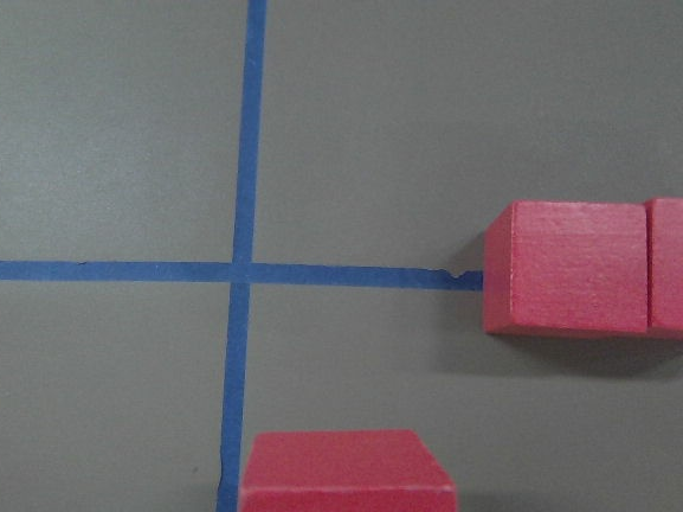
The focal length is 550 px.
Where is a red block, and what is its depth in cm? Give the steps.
Pixel: (353, 498)
Edges: (240, 499), (455, 499)
Apparent size = 455 - 240 = 215 px
Real size: about 5.0 cm
Distance = focal length * real size / apparent size = 550 * 5.0 / 215 = 12.8 cm
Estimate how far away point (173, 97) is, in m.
0.29
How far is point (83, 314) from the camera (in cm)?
27.6
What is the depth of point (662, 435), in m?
0.25
